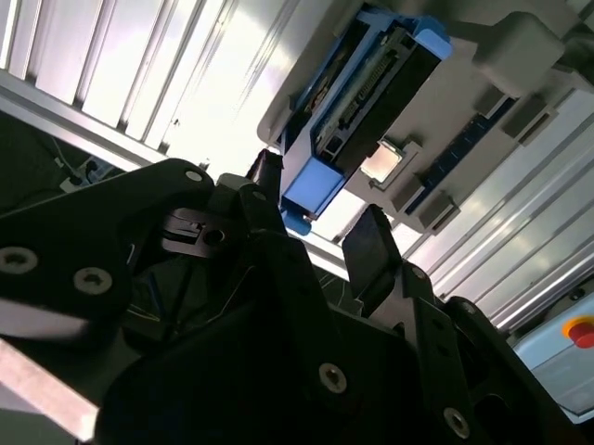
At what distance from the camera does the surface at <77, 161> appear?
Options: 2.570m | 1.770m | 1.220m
1.220m
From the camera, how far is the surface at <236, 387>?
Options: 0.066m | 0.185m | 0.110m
0.066m
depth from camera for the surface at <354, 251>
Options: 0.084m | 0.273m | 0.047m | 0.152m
0.152m
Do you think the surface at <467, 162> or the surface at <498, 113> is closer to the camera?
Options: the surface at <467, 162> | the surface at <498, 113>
the surface at <498, 113>
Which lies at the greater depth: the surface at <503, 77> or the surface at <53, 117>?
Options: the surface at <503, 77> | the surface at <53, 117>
the surface at <53, 117>
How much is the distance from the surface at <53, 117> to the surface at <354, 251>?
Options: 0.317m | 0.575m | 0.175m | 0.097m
0.317m
